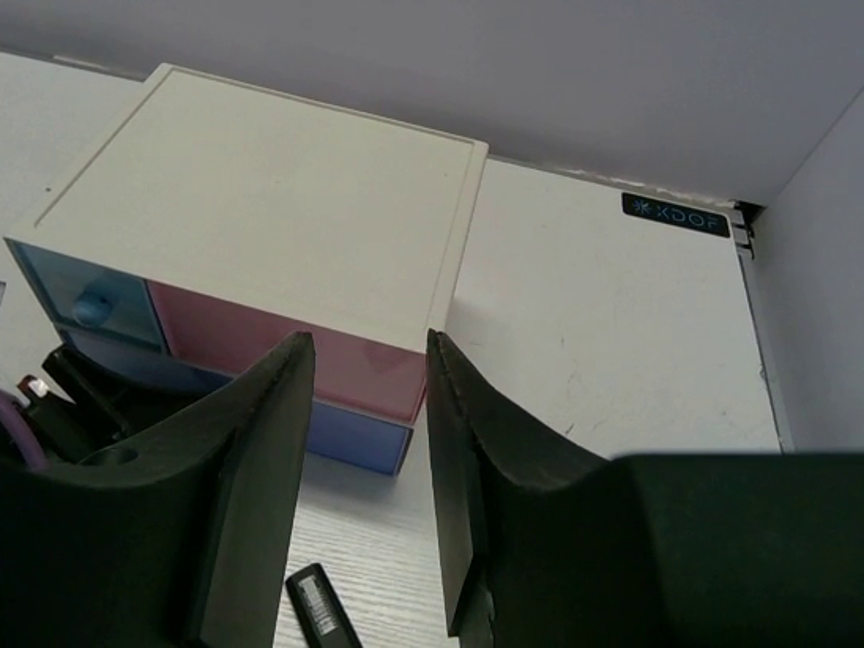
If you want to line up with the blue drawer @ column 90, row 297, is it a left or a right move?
Left
